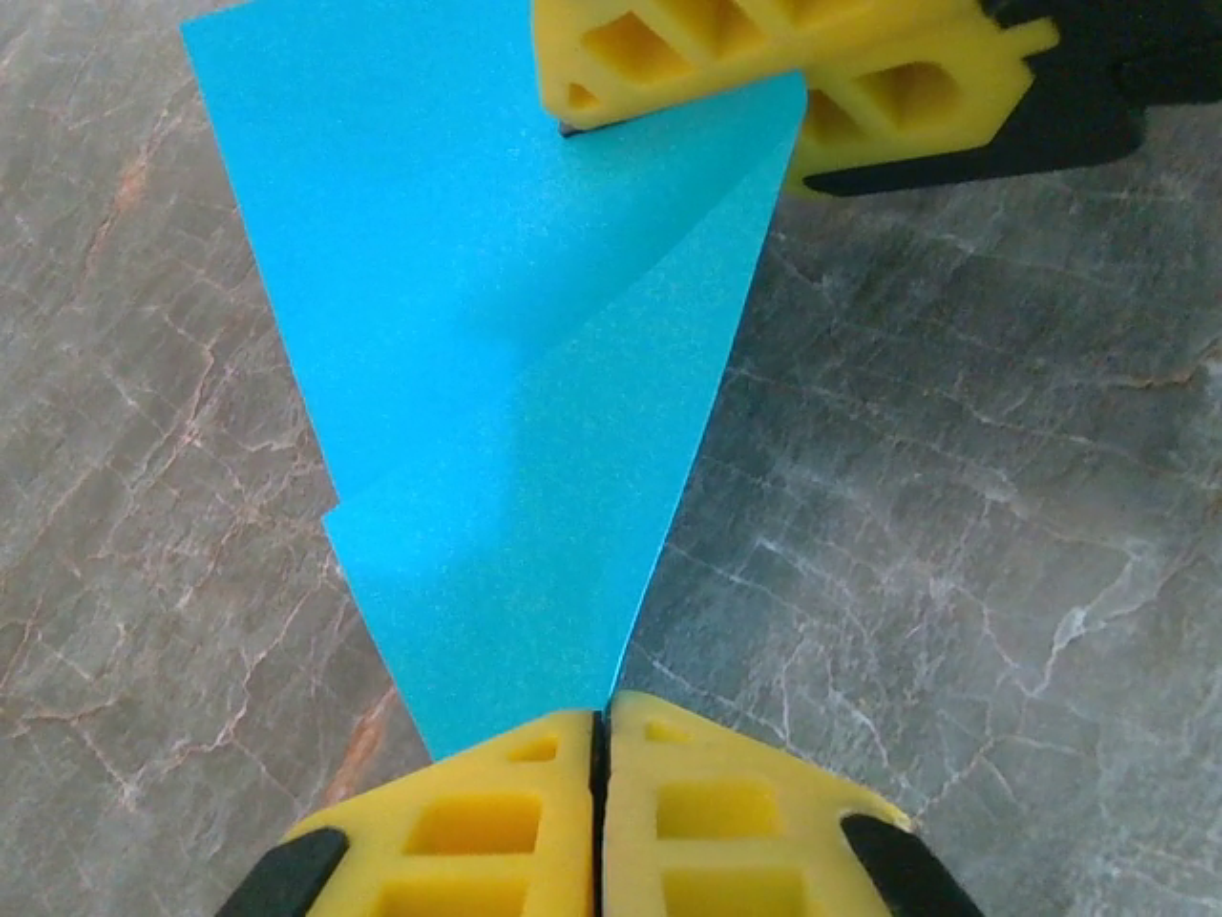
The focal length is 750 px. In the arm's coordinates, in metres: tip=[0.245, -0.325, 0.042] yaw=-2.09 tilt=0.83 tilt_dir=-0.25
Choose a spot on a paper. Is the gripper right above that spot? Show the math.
Paper: pixel (506, 300)
Where the gripper would land: (669, 735)
Error right in the picture ≈ -0.015 m
Error up in the picture ≈ 0.064 m
Picture right, in the arm's axes = (cos(yaw), sin(yaw)) = (cos(-2.09), sin(-2.09)) = (-0.496, -0.868)
Picture up, in the arm's axes = (-sin(yaw), cos(yaw)) = (0.868, -0.496)
Move = error right · picture right + error up · picture up = -0.015 · (-0.496, -0.868) + 0.064 · (0.868, -0.496) = (0.063, -0.019) m
New position = tip + move = (0.245, -0.325) + (0.063, -0.019) = (0.308, -0.344) m
Distance to move = √(0.063² + (-0.019)²) = 0.066 m
Lined up (within 0.02 m)? 0.066 ≥ 0.02, so no
